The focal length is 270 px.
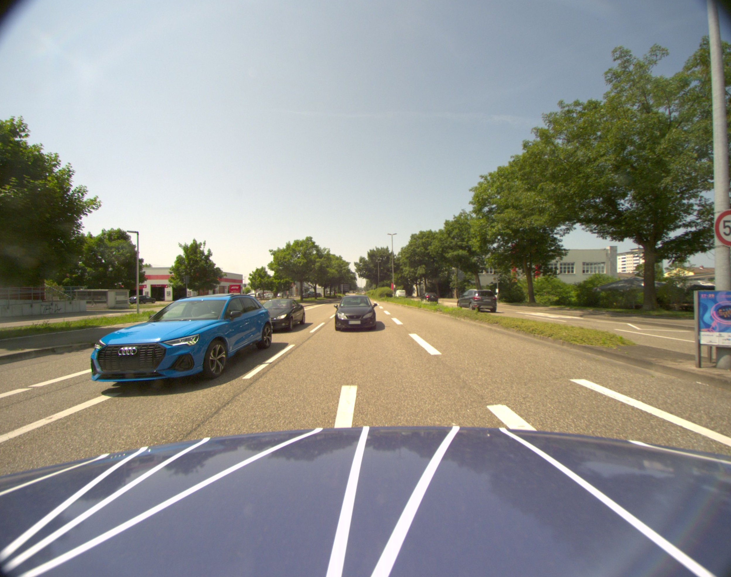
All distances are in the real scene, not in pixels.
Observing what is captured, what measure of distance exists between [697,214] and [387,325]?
1690 cm

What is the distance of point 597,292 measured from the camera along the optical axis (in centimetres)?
2709

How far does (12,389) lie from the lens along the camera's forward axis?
5242 mm

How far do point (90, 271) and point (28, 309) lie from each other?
11943mm

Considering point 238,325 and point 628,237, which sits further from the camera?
point 628,237

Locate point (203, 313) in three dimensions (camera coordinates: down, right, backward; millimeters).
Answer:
(634, -4034, -6633)

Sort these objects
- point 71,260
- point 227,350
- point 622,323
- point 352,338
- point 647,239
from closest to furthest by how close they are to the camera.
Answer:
point 227,350 → point 352,338 → point 71,260 → point 622,323 → point 647,239

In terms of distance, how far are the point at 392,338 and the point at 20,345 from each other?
41.5ft

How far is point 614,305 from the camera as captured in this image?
23380mm

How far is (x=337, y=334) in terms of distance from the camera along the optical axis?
10.6 meters

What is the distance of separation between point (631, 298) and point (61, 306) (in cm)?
4410

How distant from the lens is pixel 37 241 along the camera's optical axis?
33.5 ft

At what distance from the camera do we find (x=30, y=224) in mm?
9646

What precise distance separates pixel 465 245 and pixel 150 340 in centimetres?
3947

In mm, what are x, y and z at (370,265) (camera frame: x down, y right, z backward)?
(-6173, 1323, -74305)

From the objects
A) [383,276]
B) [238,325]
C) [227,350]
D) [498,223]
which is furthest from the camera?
[383,276]

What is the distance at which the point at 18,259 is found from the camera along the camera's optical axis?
948 cm

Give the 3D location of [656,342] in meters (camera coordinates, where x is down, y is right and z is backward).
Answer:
(1.75, 9.49, -8.60)

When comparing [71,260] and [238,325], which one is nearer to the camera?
[238,325]

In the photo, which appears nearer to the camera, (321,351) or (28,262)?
(321,351)

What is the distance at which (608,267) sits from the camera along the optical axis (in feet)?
229

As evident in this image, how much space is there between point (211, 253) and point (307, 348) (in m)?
33.7

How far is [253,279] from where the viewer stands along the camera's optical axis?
56.2m
